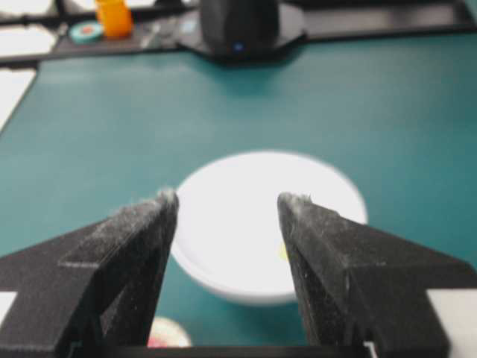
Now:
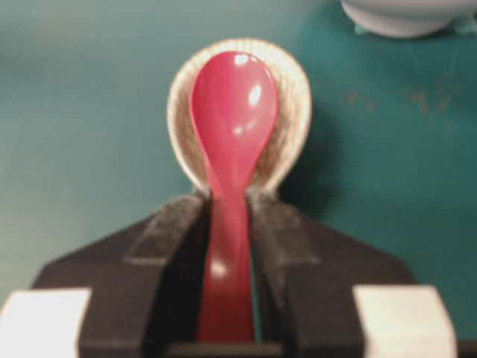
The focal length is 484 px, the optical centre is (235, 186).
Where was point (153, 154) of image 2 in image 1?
out of view
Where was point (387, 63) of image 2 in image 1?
[259, 319]
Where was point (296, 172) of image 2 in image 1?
out of view
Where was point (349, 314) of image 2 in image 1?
on the gripper
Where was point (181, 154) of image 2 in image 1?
out of view
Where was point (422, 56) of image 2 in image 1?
[282, 313]
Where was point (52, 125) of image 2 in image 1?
out of view
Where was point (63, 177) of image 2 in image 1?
out of view
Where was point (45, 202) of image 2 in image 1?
out of view
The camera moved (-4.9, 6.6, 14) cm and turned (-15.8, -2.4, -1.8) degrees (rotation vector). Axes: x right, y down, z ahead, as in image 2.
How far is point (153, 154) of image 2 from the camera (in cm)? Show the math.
In image 1: out of view, so can't triangulate
Depth by eye ~ 24.7 cm
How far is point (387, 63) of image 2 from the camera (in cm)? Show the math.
In image 1: (259, 319)
Lens distortion: small
With the camera's turn undone = (259, 319) rotated by (15.8, 2.4, 1.8) degrees = (276, 183)
Disparity in y = 183 - 63 = 120 px
Pixels from centre = 183 - 186 = -3 px
Depth = (focal length * move down - pixels from centre * move ahead) / disparity = (484 * 6.6 - (-3) * 14) / 120 = (3194.4 - (-42)) / 120 = 3236.4 / 120 = 27.0 cm
